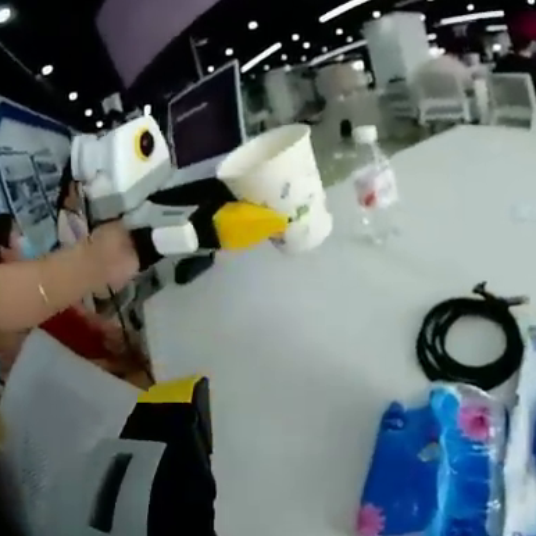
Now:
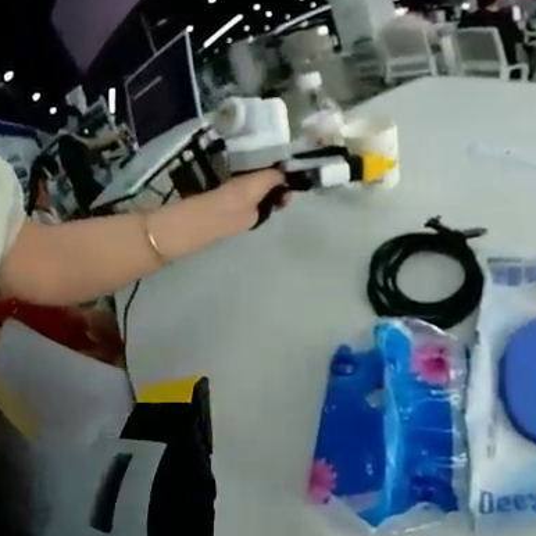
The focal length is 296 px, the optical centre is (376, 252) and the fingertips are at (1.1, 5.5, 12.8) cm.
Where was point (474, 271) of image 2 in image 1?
[515, 337]
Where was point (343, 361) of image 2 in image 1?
[395, 417]
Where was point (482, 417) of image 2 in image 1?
[518, 469]
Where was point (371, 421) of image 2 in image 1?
[419, 472]
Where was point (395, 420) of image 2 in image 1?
[446, 474]
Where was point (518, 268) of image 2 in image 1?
out of view
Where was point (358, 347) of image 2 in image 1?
[410, 406]
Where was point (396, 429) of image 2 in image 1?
[446, 481]
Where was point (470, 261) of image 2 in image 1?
[511, 328]
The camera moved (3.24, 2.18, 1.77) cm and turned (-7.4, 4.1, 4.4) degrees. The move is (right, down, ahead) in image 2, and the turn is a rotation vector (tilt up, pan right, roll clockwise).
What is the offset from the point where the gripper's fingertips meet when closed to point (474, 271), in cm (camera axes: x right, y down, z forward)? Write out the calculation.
Same point in image 1: (515, 337)
Lens distortion: too large to triangulate
Depth ≈ 24.9 cm
Right of the camera ≈ 8.6 cm
Down from the camera ≈ 1.6 cm
From the fingertips = (right, down, depth) − fingertips = (8.6, 1.6, 24.9) − (1.1, 5.5, 12.8) = (7.5, -3.9, 12.1) cm
Between the fingers? no
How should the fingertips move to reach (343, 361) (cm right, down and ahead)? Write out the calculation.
Same point in image 1: (395, 417)
Lens distortion: too large to triangulate
Depth ≈ 20.9 cm
Right of the camera ≈ -2.5 cm
Down from the camera ≈ 8.1 cm
From the fingertips = (right, down, depth) − fingertips = (-2.5, 8.1, 20.9) − (1.1, 5.5, 12.8) = (-3.6, 2.6, 8.1) cm
Between the fingers? no
